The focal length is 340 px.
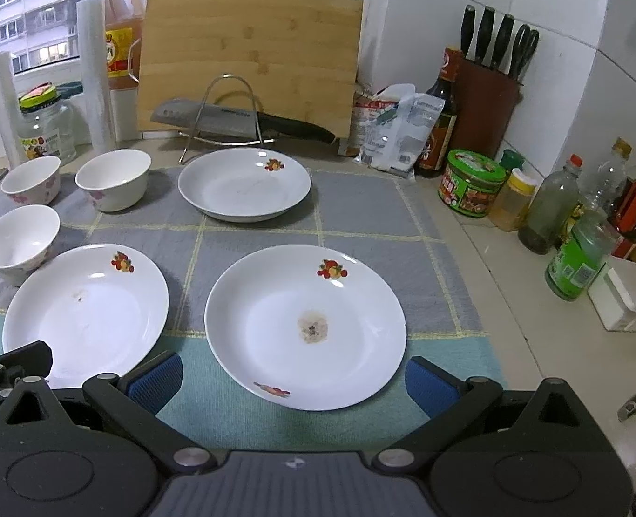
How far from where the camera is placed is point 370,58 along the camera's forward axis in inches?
23.00

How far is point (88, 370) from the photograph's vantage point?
24.9cm

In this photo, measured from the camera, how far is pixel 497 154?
1.967 feet

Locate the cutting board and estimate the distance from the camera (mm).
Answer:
(251,55), 475 mm

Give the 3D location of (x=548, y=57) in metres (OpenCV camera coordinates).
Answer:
(0.400, -0.346, 0.421)

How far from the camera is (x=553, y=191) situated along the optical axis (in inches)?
17.27

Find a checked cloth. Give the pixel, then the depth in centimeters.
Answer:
(400, 218), 49.2 centimeters

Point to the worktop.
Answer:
(517, 329)

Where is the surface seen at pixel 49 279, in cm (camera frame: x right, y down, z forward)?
(-28.6, 1.9, 28.9)

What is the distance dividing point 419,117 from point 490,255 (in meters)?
0.249

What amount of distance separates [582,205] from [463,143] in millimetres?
245

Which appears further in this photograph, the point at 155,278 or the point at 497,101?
the point at 497,101

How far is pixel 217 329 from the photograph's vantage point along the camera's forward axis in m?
0.286

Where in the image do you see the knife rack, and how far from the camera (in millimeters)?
[223,115], 499 millimeters

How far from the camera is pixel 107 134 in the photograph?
49.7cm

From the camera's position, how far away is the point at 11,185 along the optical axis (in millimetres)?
371

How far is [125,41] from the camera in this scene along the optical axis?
45.7 centimetres

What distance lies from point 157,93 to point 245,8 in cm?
19.9

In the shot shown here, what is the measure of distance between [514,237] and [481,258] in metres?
0.121

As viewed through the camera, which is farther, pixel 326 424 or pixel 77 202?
pixel 77 202

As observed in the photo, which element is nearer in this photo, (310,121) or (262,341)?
(262,341)
